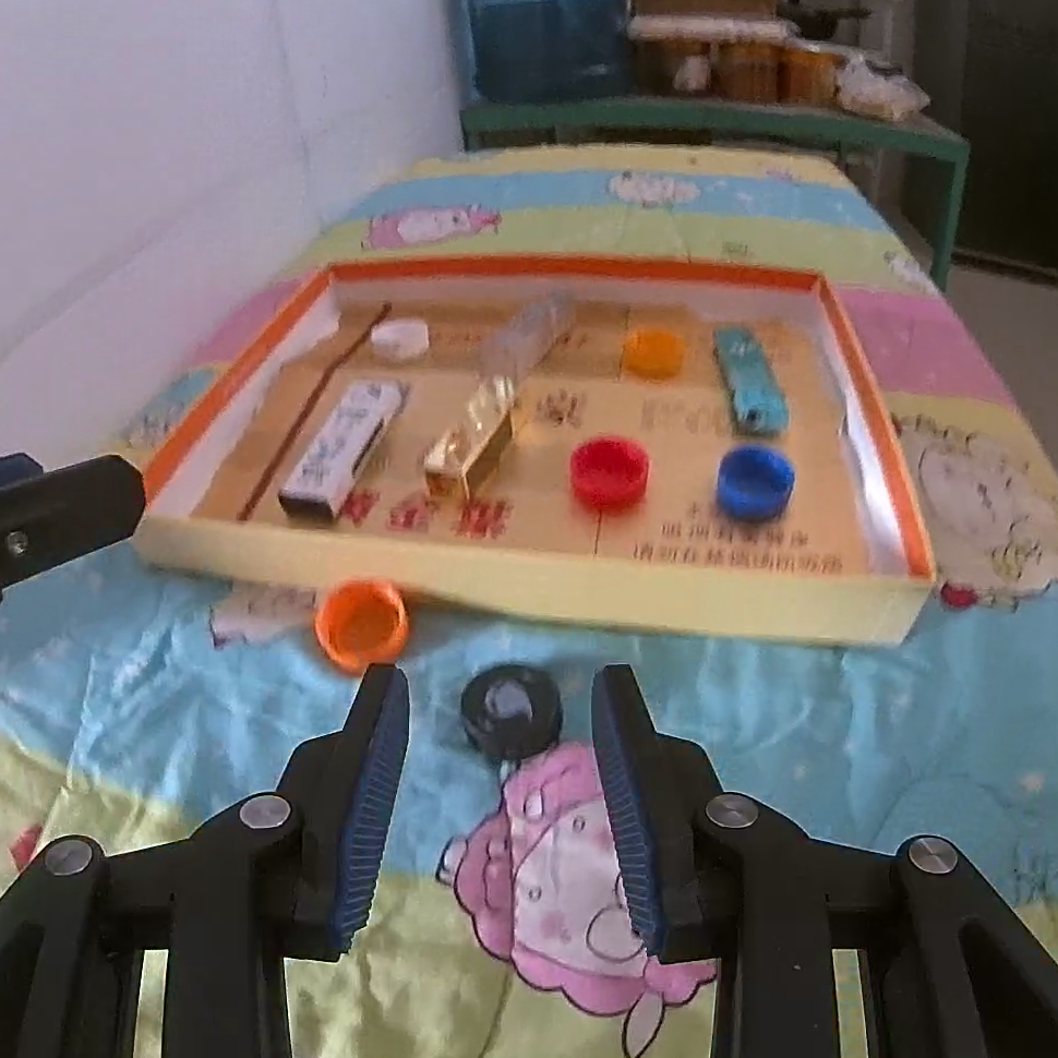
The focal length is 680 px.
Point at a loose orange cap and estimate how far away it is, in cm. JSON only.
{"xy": [360, 624], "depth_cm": 22.2}
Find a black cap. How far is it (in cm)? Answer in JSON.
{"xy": [513, 713], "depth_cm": 18.6}
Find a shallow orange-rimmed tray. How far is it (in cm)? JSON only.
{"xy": [627, 602], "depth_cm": 20.6}
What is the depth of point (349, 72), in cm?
57.3
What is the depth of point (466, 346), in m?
0.356
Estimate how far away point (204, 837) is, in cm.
7.0
